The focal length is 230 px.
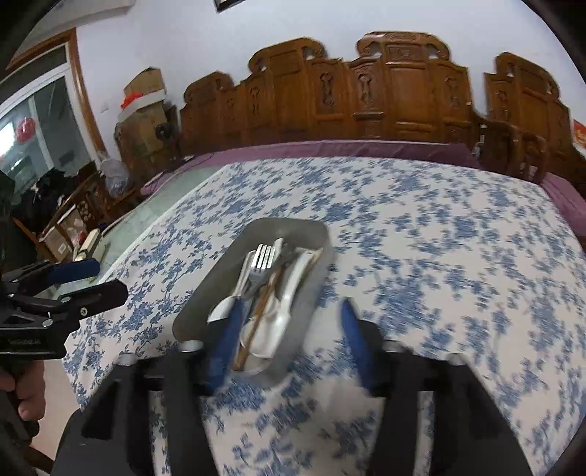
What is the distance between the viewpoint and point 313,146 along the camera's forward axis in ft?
3.58

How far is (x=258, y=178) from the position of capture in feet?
1.97

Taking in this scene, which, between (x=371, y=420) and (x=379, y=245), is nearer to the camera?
(x=371, y=420)

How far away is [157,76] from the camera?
1.34 m

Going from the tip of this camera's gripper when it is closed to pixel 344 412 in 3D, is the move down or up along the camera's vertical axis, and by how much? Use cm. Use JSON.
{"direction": "down", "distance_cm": 11.3}

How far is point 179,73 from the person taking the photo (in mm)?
1324

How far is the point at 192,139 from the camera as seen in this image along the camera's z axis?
1.61m

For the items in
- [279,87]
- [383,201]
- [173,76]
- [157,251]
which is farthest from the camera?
[173,76]

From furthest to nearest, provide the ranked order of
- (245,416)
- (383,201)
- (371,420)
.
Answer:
(383,201)
(245,416)
(371,420)

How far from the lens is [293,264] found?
0.31 metres

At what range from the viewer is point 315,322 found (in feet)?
0.79

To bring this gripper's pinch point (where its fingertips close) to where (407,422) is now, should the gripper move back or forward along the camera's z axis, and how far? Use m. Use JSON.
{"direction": "back", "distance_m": 0.085}

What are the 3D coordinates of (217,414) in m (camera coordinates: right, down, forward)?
(-0.076, 0.171, 0.174)

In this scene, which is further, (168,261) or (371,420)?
(168,261)

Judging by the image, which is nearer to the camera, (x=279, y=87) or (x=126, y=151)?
(x=279, y=87)

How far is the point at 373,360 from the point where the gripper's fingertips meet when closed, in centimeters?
6.1

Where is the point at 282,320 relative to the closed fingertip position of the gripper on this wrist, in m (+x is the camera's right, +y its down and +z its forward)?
(-0.012, 0.043, 0.106)

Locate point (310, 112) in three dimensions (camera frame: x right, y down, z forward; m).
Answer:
(0.105, -0.779, 1.139)

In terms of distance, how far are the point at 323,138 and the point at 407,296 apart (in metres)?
1.16

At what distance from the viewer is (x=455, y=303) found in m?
0.21

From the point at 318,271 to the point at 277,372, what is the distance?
11.9 cm

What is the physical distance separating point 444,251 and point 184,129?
2.03 metres

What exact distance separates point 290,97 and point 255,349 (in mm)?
1365

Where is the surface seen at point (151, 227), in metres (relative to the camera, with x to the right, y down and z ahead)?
(-0.384, -0.054, 0.532)

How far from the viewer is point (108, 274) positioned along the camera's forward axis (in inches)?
16.04

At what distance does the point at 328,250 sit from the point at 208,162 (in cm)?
134.4

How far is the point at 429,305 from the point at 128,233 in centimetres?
74.5
